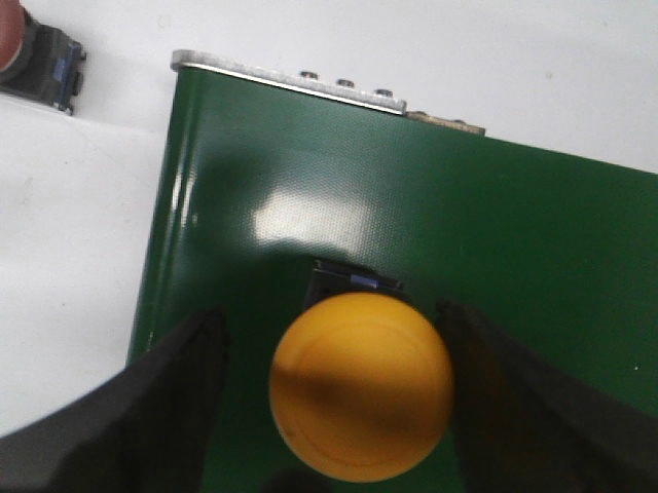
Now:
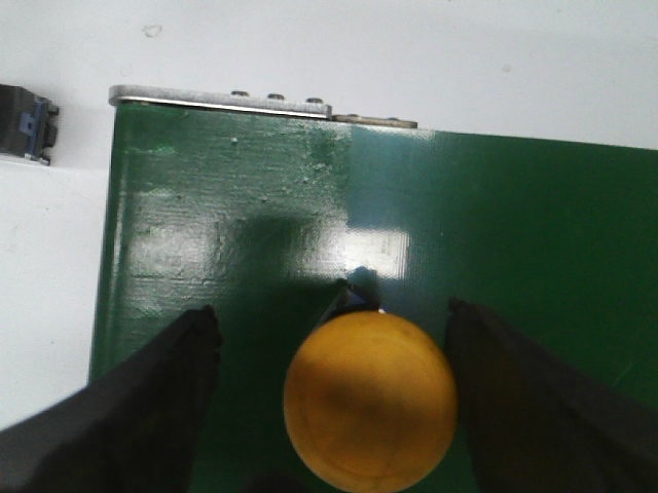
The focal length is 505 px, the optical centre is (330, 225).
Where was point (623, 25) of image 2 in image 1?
out of view
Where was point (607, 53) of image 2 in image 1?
[641, 73]
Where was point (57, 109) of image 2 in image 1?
[85, 54]
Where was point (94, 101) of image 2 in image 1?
[126, 50]
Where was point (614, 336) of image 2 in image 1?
[632, 354]
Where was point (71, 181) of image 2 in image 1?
[95, 135]
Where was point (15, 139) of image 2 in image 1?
[49, 86]
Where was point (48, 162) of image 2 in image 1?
[71, 112]
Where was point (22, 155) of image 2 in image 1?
[50, 104]
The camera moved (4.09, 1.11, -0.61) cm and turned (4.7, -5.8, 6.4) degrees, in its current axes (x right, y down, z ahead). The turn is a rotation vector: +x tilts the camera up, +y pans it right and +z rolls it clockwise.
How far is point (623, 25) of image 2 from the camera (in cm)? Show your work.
Match in image 1: out of view, so can't triangulate
Depth ≈ 28.0 cm
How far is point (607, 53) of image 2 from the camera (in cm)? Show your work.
Match in image 1: (641, 73)
Lens distortion: small
With the camera's turn undone = (641, 73) rotated by (-4.7, 5.8, -6.4) degrees = (689, 71)
Shift in x = 689 - 607 = 82 px
Pixels from centre = 689 - 330 = 359 px
Depth = (focal length * move right - pixels from centre * move ahead) / shift = (505 * 4.09 - 359 * (-0.61)) / 82 = (2065.45 - (-218.99)) / 82 = 2284.44 / 82 = 27.9 cm
